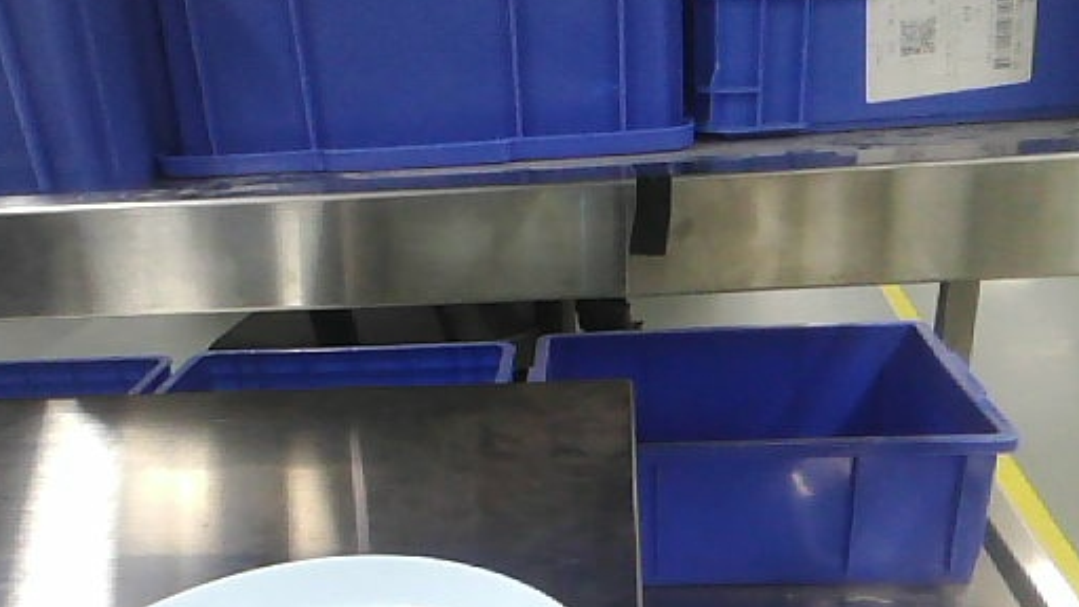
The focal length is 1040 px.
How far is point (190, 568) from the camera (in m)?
0.418
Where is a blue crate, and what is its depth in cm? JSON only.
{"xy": [766, 72], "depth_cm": 66.9}
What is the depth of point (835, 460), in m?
1.018
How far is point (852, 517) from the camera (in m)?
1.050
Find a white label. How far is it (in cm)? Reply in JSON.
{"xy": [940, 38], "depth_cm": 65.7}
